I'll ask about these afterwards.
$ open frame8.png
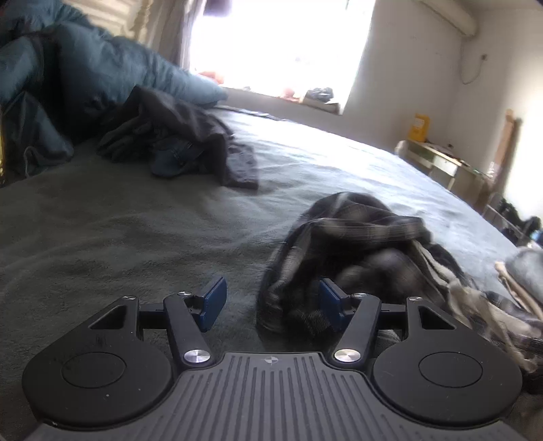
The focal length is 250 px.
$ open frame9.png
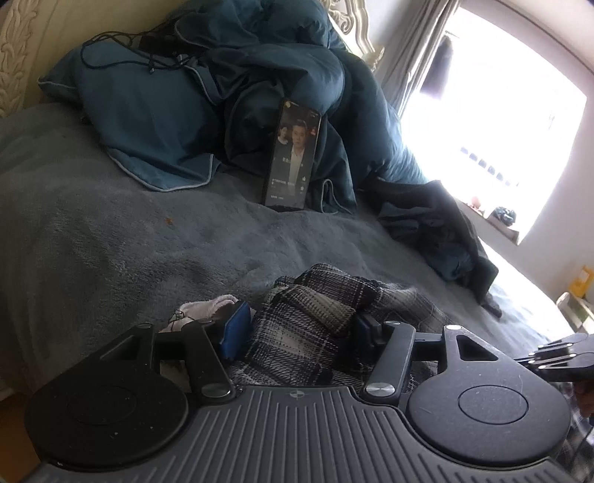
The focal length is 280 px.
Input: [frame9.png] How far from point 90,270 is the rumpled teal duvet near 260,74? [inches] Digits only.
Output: 14.2
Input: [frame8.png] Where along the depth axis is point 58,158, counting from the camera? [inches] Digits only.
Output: 13.5
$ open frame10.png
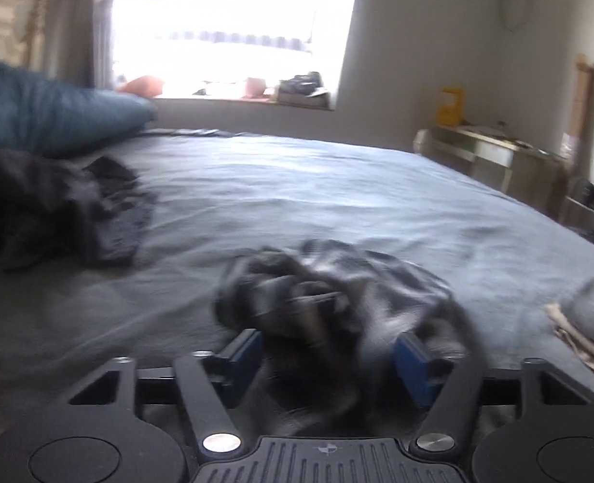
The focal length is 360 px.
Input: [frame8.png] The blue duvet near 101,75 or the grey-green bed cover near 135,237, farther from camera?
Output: blue duvet
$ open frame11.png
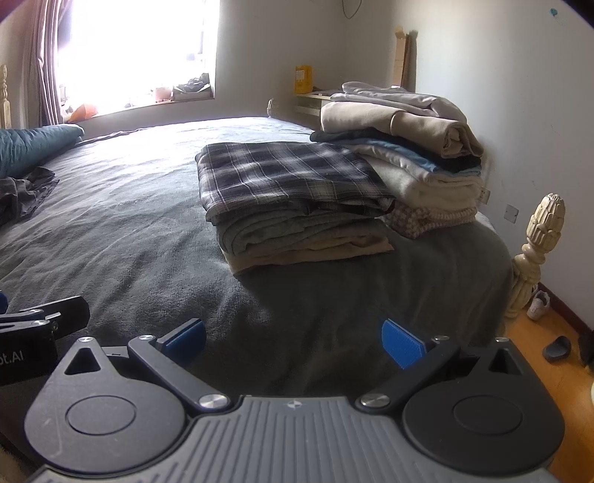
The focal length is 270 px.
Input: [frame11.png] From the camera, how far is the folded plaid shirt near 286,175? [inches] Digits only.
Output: 13.4
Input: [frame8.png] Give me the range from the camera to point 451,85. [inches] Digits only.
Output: 74.8
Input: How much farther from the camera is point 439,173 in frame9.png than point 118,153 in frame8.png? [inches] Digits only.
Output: 75.4
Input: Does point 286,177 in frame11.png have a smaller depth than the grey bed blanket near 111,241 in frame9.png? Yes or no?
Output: No
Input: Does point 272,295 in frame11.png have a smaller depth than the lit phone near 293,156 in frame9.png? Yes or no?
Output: Yes
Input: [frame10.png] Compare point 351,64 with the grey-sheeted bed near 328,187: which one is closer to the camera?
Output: grey-sheeted bed near 328,187
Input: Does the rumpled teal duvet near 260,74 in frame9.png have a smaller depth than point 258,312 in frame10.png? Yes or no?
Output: No
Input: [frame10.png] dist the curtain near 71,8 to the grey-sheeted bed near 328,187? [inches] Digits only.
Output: 77.3
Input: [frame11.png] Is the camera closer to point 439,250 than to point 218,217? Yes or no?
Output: No
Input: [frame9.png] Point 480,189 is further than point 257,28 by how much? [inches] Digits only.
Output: 69.6
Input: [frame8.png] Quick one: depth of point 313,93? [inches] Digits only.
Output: 87.0
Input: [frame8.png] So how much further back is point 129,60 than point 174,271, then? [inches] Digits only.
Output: 11.8
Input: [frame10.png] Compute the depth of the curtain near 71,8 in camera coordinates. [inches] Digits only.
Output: 57.3
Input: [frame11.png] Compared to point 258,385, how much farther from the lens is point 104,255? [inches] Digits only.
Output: 3.2
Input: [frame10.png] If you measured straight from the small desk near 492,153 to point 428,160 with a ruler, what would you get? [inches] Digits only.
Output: 23.0
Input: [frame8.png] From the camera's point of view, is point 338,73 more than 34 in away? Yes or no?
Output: Yes
